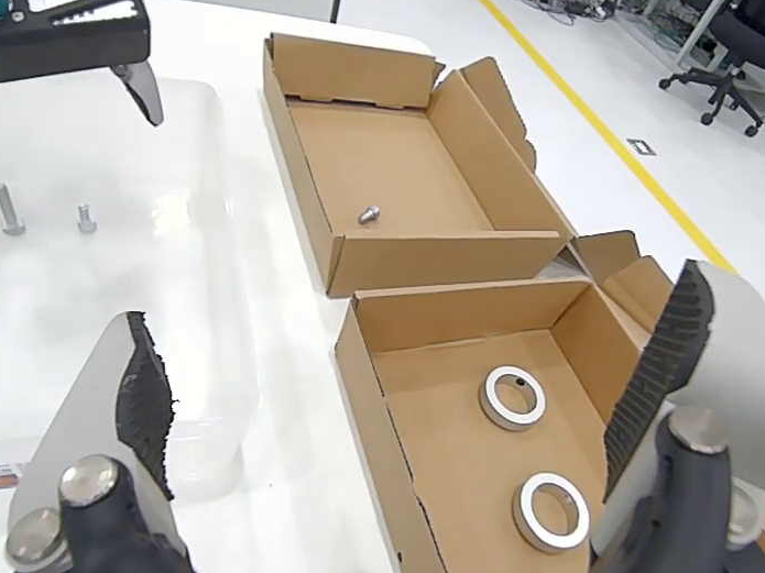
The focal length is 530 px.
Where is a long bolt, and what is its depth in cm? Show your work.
Location: (13, 228)
Opposite edges: (3, 182), (15, 236)
Size in the image = sqrt((15 - 3)^2 + (236 - 182)^2) = 55 px
Actual size ≈ 3.9 cm
Depth = focal length * actual size / size in the image = 530 * 3.9 / 55 = 37.6 cm
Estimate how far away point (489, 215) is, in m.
0.576
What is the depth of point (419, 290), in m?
0.373
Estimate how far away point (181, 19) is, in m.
0.668
